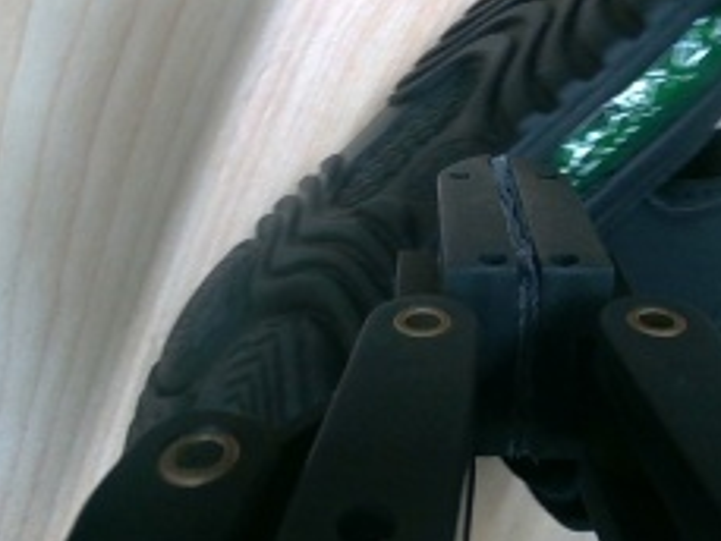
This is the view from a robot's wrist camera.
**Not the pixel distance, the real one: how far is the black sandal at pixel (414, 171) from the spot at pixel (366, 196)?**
1.2cm

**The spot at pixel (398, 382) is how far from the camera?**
6.9cm

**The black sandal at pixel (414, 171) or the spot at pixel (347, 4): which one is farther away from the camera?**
the spot at pixel (347, 4)

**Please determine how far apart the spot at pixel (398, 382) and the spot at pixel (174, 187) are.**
12.2cm

